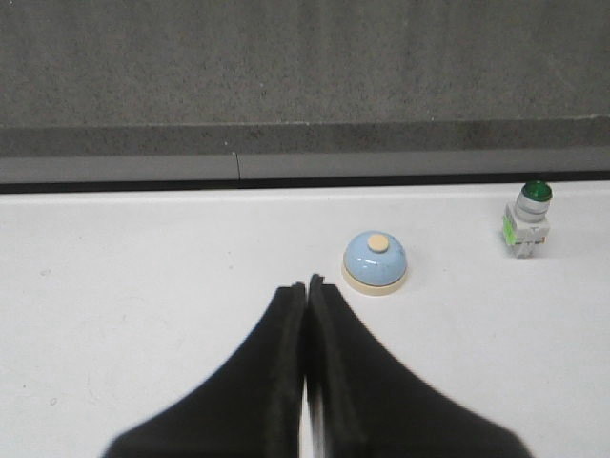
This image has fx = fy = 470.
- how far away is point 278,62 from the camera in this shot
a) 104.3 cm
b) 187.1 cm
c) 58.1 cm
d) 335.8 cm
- c)
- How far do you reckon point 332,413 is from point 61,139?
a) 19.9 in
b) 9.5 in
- a)
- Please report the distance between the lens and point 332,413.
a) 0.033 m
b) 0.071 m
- b)
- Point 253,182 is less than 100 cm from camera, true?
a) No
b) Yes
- b)
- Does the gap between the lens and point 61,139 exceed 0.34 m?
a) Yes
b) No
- a)
